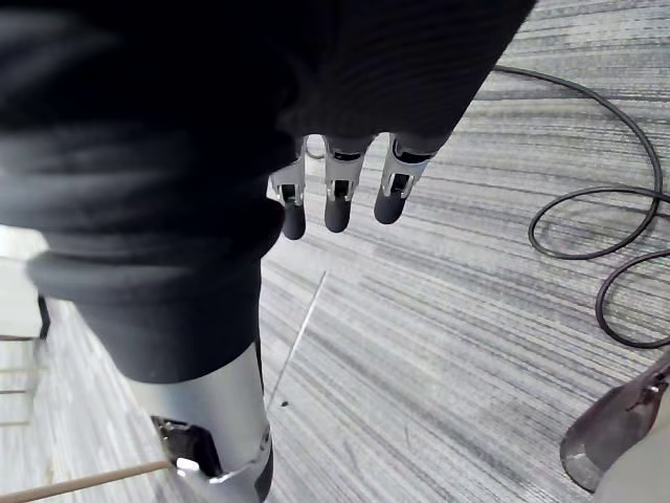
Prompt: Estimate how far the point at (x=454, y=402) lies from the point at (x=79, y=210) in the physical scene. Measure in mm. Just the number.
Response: 443

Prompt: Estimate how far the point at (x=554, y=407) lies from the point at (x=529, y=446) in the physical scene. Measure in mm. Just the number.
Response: 51

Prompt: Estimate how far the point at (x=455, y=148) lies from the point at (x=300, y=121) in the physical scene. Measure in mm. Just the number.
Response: 454

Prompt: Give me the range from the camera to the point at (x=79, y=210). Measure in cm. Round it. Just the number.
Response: 4

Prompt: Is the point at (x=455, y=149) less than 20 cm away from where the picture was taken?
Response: nope

